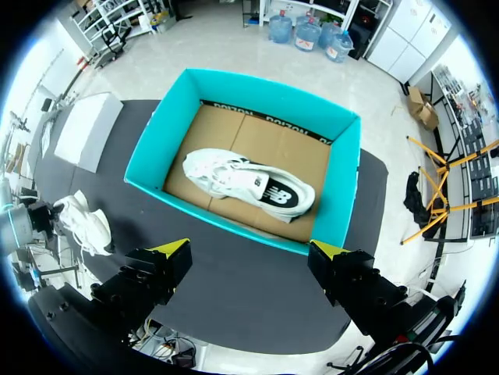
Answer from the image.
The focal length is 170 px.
Using the shoebox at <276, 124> as the origin, is the black insole up or down along the image's vertical axis?
=> down
How must the shoe at <222, 173> translate in the camera frame (left/right, up/down, forward/back) to arrive where the black insole at <277, 194> is? (in inches) Count right and up and forward as positive.
=> (4.3, -1.6, 1.4)
Is the shoe wider than what fits between fingers that open to 7 inches?
=> no
